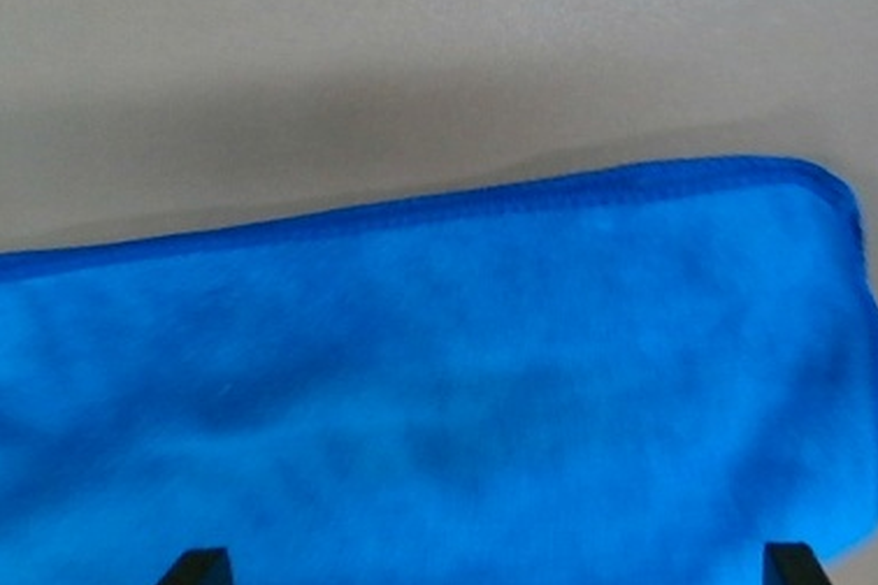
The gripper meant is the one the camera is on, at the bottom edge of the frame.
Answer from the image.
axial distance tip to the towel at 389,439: 11.6 cm.
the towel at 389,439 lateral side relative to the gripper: Left.
